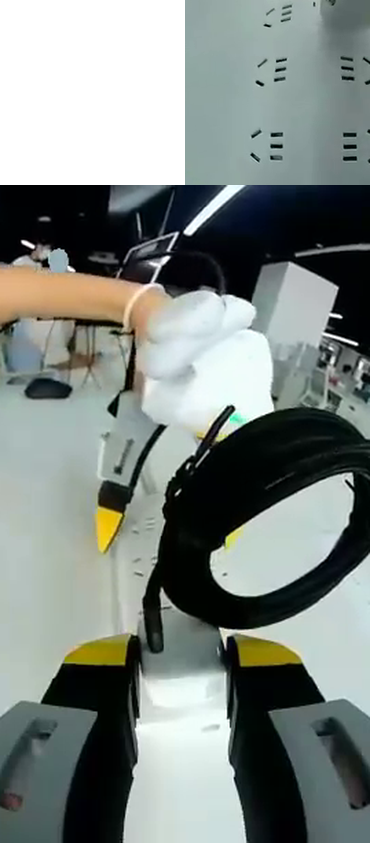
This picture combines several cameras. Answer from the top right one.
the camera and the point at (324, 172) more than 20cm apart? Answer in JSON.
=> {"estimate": false}
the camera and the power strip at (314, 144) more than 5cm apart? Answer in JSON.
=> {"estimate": true}
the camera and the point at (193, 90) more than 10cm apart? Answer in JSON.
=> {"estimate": true}
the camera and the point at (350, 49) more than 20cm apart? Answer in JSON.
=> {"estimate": false}
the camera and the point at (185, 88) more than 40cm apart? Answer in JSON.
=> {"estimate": false}
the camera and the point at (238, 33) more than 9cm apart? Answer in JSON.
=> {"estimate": true}
